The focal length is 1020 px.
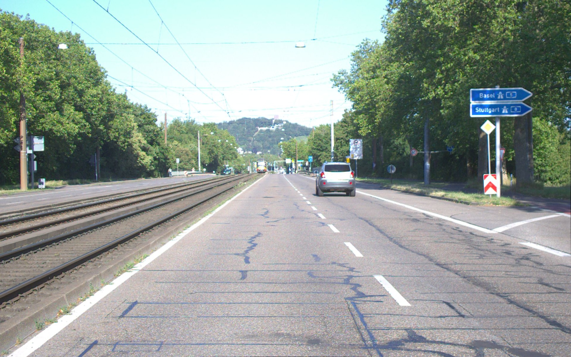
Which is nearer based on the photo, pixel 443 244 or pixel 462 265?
pixel 462 265

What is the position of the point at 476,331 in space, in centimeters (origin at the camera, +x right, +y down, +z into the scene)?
(179, 144, 945)

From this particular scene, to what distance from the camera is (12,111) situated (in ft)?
245

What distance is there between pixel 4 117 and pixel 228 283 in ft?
213

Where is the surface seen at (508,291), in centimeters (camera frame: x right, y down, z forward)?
(275, 141, 1245)

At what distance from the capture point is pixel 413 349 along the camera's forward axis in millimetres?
8633

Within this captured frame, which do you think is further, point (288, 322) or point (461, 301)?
point (461, 301)

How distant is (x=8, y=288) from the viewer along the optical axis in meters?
14.2

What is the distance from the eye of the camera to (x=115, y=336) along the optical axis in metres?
9.11

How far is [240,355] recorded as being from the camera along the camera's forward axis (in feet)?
27.1

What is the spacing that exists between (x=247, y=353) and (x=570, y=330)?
10.5ft

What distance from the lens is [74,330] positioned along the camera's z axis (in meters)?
9.42

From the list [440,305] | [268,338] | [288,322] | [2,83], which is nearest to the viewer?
[268,338]

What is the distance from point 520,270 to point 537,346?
21.0 ft

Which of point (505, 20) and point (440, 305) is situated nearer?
point (440, 305)

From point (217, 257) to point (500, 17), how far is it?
37.6 m

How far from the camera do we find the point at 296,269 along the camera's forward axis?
14.9 meters

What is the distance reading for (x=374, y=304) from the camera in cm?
1122

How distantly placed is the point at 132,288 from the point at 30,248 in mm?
8986

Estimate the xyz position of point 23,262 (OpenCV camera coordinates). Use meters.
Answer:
(-4.57, 1.53, 17.88)

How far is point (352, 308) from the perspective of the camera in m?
11.1

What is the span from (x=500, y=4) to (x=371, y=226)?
104ft

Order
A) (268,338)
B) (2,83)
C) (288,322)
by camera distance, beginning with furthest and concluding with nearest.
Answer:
1. (2,83)
2. (288,322)
3. (268,338)
